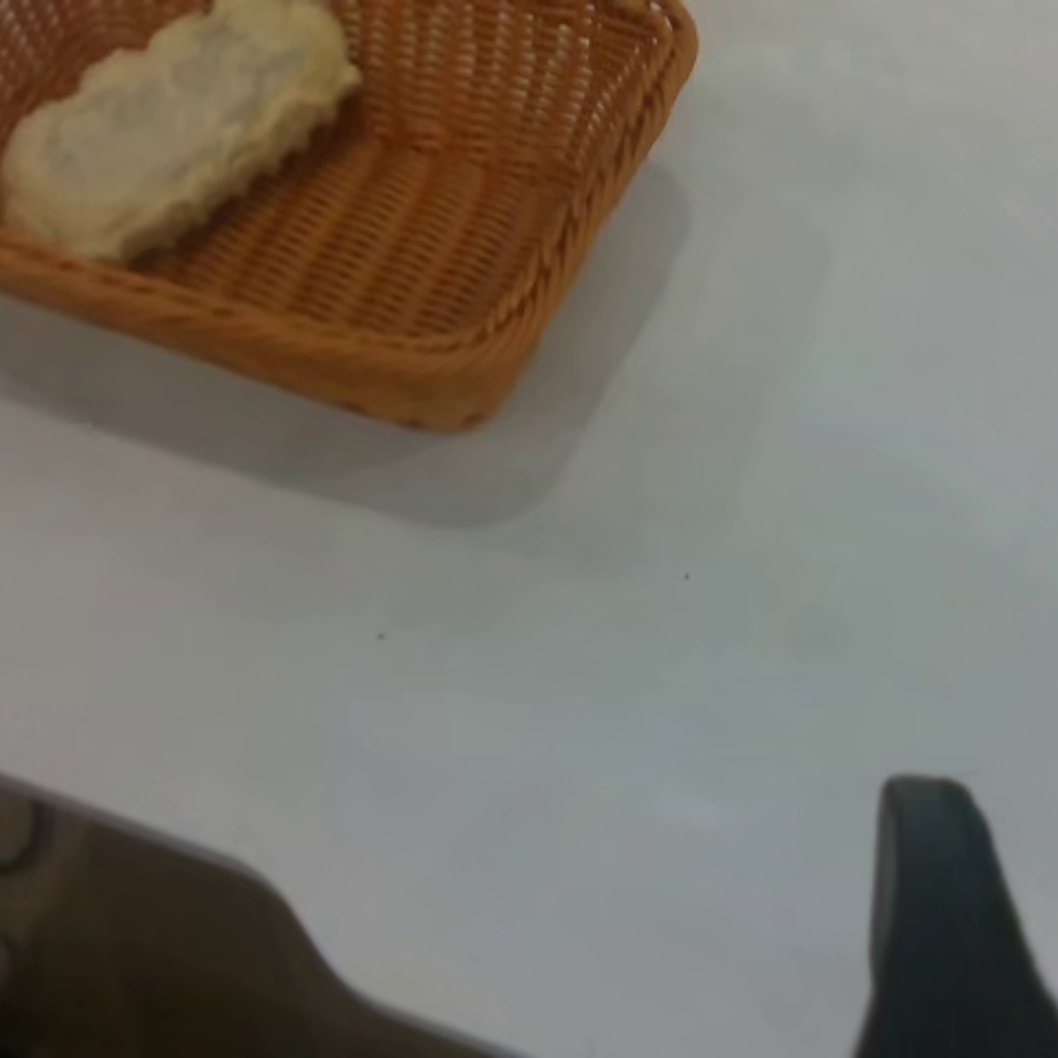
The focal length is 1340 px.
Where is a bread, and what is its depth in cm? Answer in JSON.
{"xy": [175, 122], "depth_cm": 48.6}
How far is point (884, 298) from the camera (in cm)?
54.3
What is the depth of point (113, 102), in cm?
48.4
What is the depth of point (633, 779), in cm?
43.5
